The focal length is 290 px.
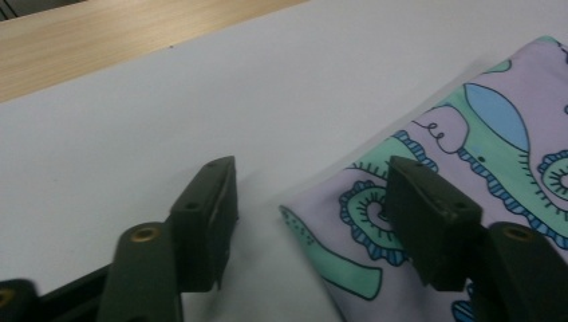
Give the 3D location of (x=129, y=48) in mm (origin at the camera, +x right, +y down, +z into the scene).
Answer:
(-96, -69, 180)

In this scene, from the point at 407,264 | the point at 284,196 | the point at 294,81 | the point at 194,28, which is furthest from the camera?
the point at 194,28

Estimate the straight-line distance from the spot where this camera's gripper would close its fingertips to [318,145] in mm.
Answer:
18

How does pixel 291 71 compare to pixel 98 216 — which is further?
pixel 291 71

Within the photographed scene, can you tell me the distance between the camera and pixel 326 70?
150mm

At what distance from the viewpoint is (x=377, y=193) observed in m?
0.099

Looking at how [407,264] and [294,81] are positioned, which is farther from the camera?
[294,81]

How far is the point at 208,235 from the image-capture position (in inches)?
2.59

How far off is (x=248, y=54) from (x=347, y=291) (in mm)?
121

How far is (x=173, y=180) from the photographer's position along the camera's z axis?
110mm

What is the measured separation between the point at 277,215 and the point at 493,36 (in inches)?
7.09

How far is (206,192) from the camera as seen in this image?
0.237ft

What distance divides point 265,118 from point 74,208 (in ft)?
0.262

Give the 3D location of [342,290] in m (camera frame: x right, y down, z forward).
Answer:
(0.017, 0.039, 0.087)

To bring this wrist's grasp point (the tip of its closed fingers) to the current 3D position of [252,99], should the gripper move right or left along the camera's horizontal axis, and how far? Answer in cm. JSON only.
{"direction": "left", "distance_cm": 2.4}

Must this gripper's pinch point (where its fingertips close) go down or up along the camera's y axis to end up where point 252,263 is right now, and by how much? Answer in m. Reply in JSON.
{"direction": "down", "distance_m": 0.027}

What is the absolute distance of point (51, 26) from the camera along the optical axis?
7.25 inches

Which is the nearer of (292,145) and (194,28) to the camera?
(292,145)

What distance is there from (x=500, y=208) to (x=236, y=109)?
11.1 centimetres

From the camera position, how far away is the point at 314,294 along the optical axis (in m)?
0.093

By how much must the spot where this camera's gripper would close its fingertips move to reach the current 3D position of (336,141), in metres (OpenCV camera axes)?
(0.013, -0.016, 0.013)

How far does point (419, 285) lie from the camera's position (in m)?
0.086

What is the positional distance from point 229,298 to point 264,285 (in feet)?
0.038

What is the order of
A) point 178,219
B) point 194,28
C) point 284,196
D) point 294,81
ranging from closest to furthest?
point 178,219, point 284,196, point 294,81, point 194,28

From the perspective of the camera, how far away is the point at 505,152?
11.7 centimetres

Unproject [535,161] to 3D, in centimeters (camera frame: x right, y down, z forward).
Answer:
(10.0, 0.0, 11.5)

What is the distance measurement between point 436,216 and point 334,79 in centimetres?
9.7
